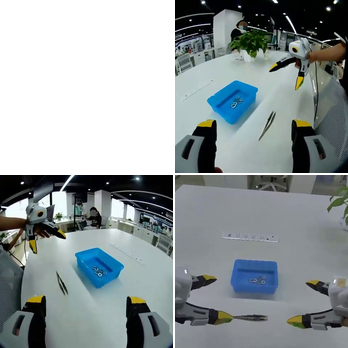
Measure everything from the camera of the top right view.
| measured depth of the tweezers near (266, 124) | 0.227 m |
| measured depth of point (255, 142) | 0.173 m |
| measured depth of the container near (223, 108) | 0.258 m |
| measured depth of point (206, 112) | 0.226 m |
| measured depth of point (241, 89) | 0.339 m |
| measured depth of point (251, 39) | 0.555 m |
